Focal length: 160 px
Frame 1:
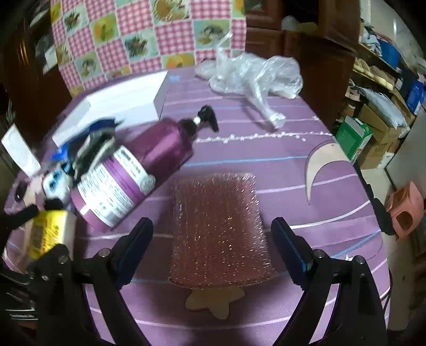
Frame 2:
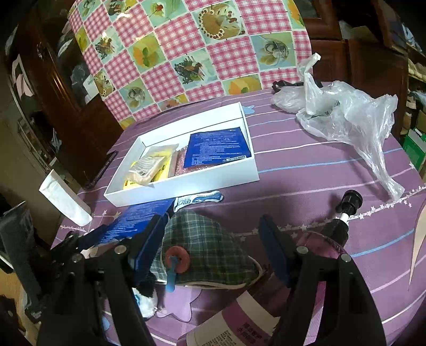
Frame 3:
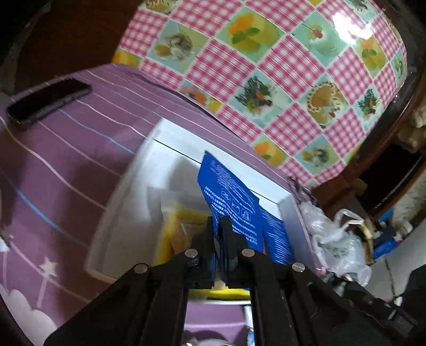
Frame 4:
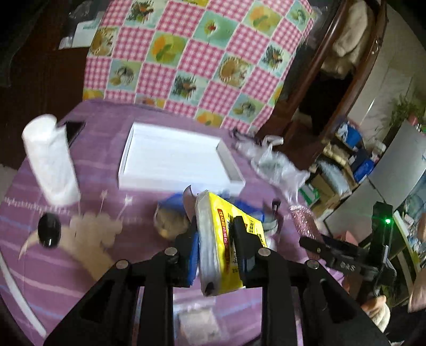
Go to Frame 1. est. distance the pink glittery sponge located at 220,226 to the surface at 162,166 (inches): 3
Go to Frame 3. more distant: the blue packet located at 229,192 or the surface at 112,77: surface at 112,77
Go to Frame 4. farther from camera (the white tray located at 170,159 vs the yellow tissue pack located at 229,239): white tray
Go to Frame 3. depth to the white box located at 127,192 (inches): 6
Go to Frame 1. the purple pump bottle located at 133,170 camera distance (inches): 5
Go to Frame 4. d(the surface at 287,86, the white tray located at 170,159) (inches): 23
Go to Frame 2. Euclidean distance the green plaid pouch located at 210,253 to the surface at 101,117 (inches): 31
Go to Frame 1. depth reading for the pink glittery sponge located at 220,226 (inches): 5
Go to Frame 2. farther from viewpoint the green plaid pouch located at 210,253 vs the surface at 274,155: surface at 274,155
